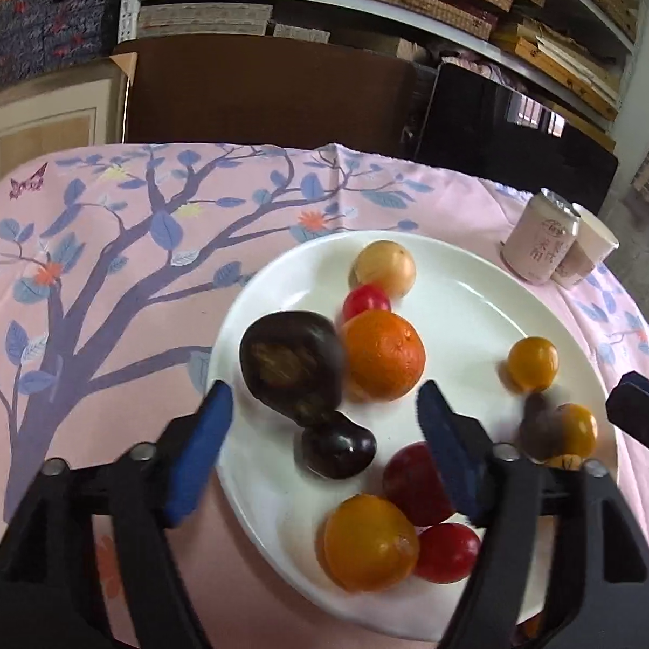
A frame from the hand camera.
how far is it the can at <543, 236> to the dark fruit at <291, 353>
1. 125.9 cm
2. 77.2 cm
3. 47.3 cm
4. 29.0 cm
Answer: 4. 29.0 cm
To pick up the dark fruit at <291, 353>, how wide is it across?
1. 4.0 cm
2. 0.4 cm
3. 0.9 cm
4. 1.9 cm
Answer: 1. 4.0 cm
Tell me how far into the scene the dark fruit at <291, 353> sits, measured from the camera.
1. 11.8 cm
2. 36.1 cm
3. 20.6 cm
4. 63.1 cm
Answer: 1. 11.8 cm
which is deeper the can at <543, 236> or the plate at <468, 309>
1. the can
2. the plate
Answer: 1. the can
